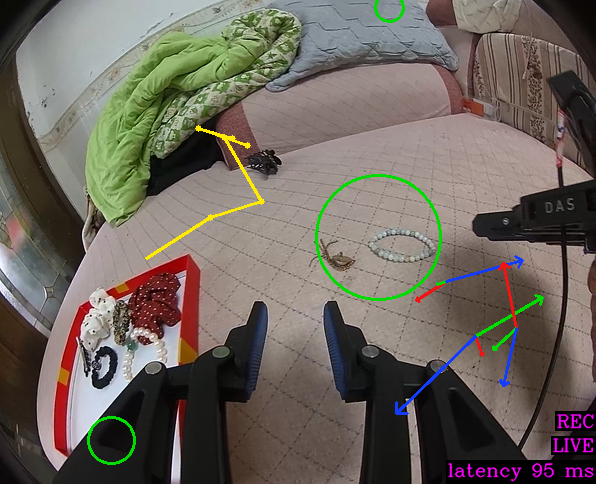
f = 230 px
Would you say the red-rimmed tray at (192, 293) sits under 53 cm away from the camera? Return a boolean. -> True
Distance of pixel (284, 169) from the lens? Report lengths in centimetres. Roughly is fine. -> 44 cm
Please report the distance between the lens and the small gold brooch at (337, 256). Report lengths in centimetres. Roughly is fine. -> 24 cm
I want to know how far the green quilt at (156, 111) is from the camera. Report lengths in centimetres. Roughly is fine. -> 50 cm
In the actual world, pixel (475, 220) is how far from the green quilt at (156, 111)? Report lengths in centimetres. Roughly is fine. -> 77 cm
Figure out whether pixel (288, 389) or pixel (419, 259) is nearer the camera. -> Pixel (288, 389)
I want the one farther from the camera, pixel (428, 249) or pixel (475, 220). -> Pixel (428, 249)
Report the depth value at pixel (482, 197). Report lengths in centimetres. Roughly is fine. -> 24 cm
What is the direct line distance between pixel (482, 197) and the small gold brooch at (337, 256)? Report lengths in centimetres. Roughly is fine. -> 23 cm
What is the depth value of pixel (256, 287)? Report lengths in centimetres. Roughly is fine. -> 24 cm
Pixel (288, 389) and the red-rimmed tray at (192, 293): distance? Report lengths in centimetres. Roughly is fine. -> 15 cm
